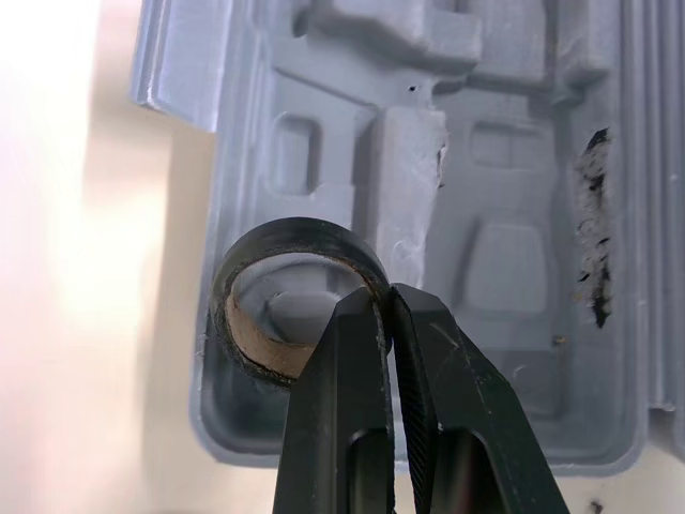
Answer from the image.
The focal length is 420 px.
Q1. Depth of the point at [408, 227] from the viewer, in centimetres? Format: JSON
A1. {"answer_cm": 11.1}

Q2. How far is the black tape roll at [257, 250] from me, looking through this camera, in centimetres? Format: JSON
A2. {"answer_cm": 8.2}

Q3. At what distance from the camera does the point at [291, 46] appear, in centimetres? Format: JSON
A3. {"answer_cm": 12.3}

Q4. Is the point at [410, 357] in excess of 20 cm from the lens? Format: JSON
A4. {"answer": false}

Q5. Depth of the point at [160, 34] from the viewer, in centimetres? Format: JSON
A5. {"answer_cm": 10.1}

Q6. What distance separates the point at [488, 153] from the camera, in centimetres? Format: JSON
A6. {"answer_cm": 12.9}

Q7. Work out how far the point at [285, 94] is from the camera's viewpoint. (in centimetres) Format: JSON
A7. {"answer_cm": 12.2}

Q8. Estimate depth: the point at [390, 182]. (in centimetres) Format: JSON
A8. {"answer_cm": 11.2}

